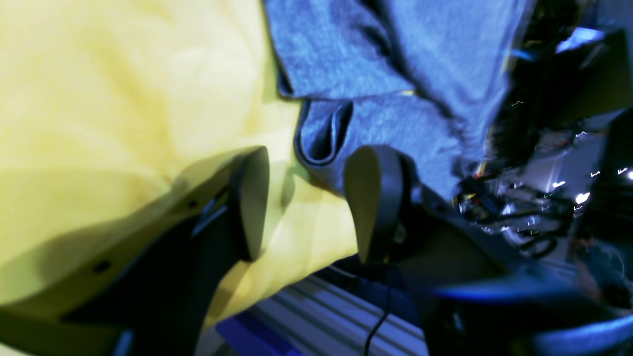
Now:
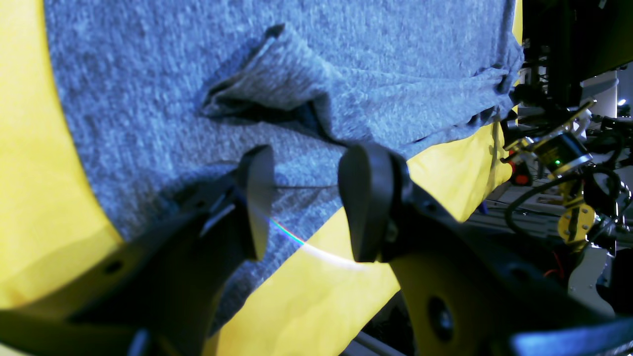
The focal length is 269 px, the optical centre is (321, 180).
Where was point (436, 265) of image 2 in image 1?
on the gripper
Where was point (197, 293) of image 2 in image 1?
on the gripper
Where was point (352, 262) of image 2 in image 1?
hidden
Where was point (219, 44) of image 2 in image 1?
out of view
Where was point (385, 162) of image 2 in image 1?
on the gripper
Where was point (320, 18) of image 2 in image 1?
out of view
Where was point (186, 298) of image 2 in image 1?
on the gripper
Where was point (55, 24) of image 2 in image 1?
out of view
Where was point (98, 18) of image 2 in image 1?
out of view
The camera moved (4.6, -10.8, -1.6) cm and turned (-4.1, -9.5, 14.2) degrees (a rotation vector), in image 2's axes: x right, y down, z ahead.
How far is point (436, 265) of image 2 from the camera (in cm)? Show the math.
Match in image 1: it moves with the camera, so can't triangulate
Depth by eye ≈ 7.3 cm
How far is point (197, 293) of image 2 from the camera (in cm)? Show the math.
Match in image 1: it moves with the camera, so can't triangulate
Depth by eye ≈ 7.5 cm
